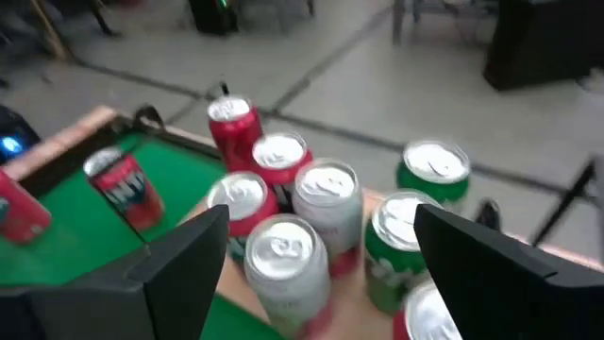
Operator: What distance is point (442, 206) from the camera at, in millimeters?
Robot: 261
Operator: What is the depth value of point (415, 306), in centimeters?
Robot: 18.9
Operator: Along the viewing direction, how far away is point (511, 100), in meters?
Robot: 1.929
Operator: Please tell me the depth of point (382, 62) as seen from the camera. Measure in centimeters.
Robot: 247.1
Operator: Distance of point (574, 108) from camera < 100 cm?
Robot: No.
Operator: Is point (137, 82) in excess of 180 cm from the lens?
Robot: Yes.
